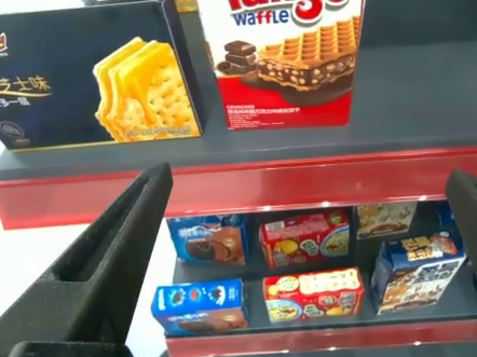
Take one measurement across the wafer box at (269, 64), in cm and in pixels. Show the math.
Physical size: about 9.3 cm
Edges: (213, 64), (355, 64)
Size in pixels = 355 - 213 = 142 px
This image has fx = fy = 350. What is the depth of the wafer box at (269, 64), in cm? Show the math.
Depth = focal length * physical size / size in pixels = 350 * 9.3 / 142 = 22.9 cm
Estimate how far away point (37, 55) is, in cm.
21.6
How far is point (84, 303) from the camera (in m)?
0.07
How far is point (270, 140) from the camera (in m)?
0.26
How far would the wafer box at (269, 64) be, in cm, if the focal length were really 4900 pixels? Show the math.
Depth = focal length * physical size / size in pixels = 4900 * 9.3 / 142 = 320.9 cm
